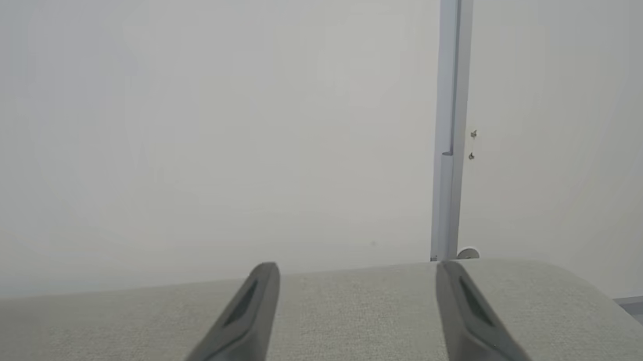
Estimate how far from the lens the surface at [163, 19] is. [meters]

0.535 meters or so.

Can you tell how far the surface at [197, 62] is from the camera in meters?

Depth: 0.553 meters.

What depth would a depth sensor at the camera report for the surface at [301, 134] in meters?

Maybe 0.591 meters.

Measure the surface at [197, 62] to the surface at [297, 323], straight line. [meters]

Straight line: 0.378 meters.

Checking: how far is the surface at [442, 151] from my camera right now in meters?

I'd estimate 0.631 meters.

